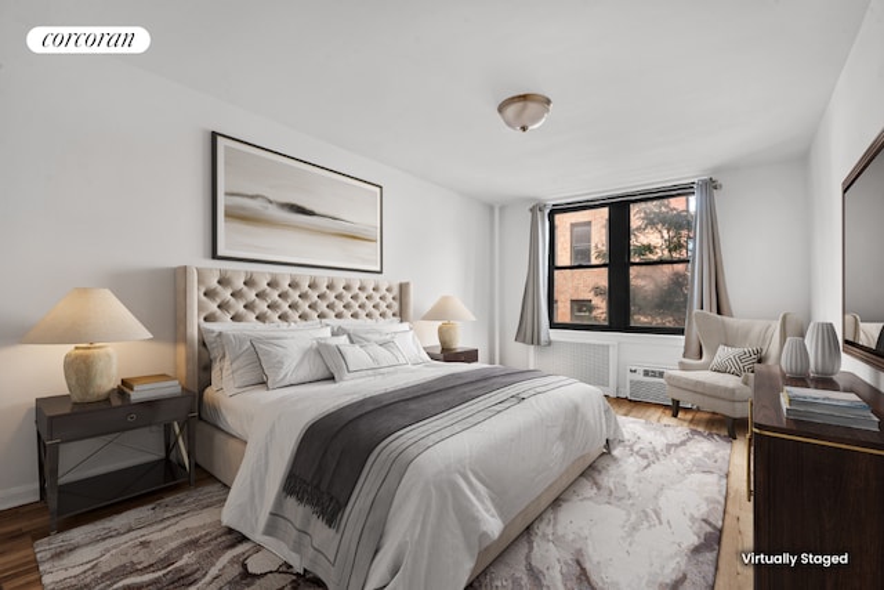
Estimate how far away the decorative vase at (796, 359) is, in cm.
224.0
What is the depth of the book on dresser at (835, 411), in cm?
144.2
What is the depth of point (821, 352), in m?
2.17
